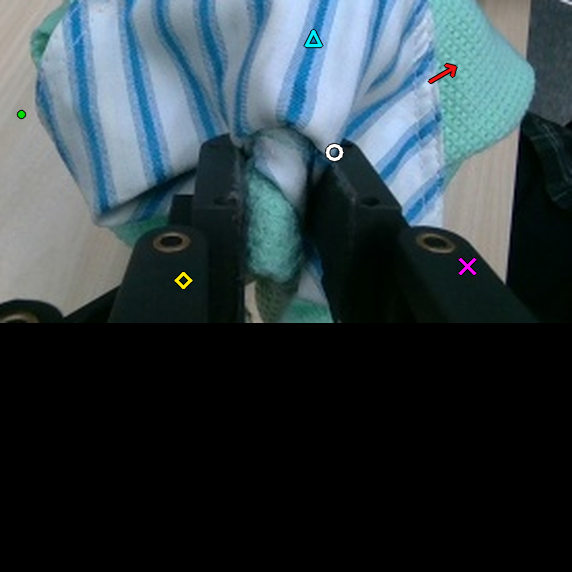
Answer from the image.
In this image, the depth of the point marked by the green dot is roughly 22.9 centimetres.
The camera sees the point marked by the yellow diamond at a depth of 6.2 centimetres.
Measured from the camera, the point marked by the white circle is 9.2 centimetres away.
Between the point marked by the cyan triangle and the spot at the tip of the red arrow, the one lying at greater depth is the spot at the tip of the red arrow.
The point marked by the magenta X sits 6.9 centimetres from the camera.
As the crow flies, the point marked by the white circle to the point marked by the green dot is 20.7 centimetres.
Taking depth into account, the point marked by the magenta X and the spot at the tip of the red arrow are 6.6 centimetres apart.
